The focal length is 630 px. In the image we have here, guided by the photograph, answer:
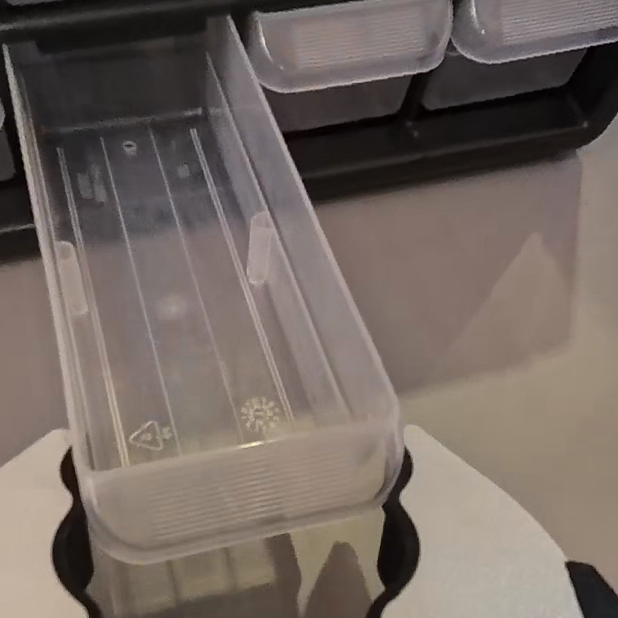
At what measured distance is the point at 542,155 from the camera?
25.4cm

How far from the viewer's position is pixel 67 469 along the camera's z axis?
0.10m

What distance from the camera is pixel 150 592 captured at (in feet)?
0.48

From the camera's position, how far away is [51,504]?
0.299ft

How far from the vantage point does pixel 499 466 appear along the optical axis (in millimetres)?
185

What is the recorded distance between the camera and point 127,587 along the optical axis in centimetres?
14.6

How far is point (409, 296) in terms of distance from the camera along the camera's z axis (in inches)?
8.53

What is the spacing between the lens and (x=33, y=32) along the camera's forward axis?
161 mm
